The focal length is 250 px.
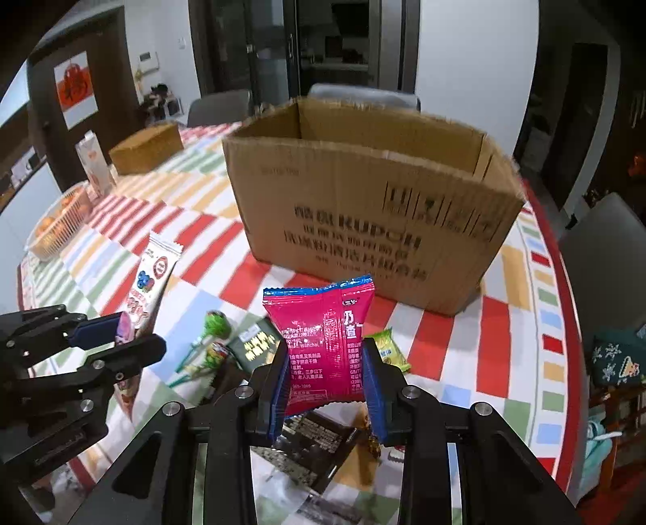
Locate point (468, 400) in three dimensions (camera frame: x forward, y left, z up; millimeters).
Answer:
(180, -129, -110)

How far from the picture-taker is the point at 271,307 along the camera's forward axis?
122 mm

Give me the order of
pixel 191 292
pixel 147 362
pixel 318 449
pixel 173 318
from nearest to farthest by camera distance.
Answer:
pixel 147 362 → pixel 318 449 → pixel 173 318 → pixel 191 292

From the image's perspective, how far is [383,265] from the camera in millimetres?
210

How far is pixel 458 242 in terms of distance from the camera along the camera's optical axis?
0.16 m

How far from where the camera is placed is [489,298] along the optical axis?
246 mm

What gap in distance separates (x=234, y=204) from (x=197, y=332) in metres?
0.22

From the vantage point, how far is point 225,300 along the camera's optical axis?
0.25m

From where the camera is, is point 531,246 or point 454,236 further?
point 531,246

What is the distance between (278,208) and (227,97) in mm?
838

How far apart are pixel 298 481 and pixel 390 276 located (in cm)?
18.8

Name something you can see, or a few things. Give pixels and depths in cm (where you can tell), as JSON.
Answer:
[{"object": "yellow-green packet", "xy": [390, 347], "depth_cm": 20.4}, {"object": "magenta snack bag", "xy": [323, 335], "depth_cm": 11.1}, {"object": "fruit basket", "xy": [61, 218]}, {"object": "dark packet", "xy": [259, 335], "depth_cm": 21.5}, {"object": "carton", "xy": [95, 166]}]

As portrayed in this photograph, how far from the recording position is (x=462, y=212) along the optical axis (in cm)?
14.0

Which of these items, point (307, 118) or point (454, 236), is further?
point (307, 118)

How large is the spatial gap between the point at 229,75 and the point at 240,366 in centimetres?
205.6

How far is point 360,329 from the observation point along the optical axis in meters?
0.11

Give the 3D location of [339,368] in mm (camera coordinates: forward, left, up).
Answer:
(109, -6, -41)

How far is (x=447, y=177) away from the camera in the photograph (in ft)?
0.42
